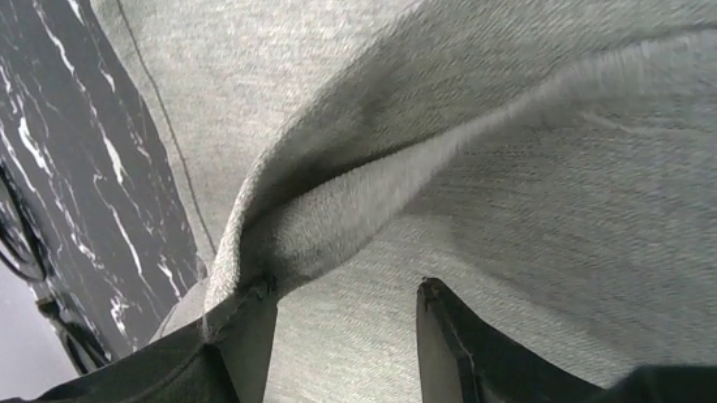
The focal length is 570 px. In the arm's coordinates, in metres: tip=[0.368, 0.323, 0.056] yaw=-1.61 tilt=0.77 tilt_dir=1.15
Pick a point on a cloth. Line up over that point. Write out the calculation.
Cloth: at (567, 107)
Where the gripper would land: (420, 233)
Gap right in the picture: about 0.036 m
Gap up in the picture: about 0.051 m
Picture right, in the arm's axes = (cos(yaw), sin(yaw)) = (cos(-1.61), sin(-1.61)) = (-0.039, -0.999)
Picture up, in the arm's axes = (-sin(yaw), cos(yaw)) = (0.999, -0.039)
Move = gap right * picture right + gap up * picture up = 0.036 * (-0.039, -0.999) + 0.051 * (0.999, -0.039) = (0.050, -0.038) m
Target = tip + move = (0.368, 0.323) + (0.050, -0.038) = (0.418, 0.285) m
Length of the move = sqrt(0.050^2 + (-0.038)^2) = 0.063 m
Lined up to begin with (within 0.02 m)? 0.063 >= 0.02, so no
